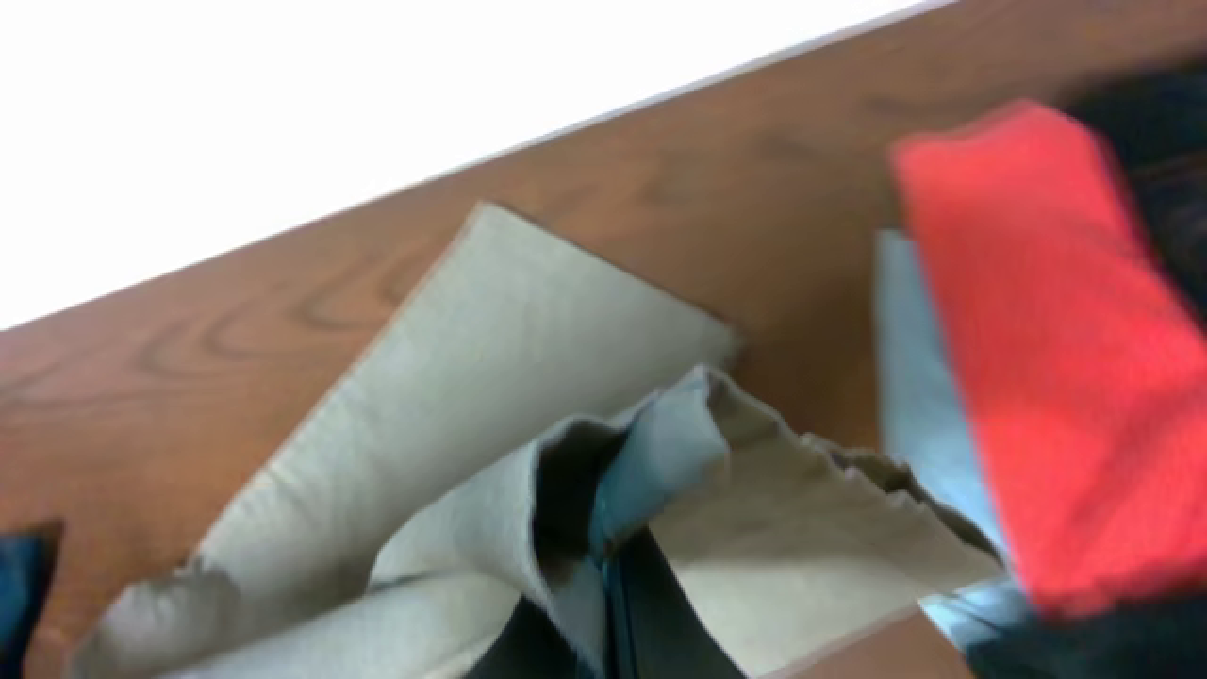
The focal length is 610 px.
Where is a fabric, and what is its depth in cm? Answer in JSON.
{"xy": [1075, 340], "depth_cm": 31.2}
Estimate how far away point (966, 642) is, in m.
0.290
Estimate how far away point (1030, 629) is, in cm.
27.7
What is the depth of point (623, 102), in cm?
49.7
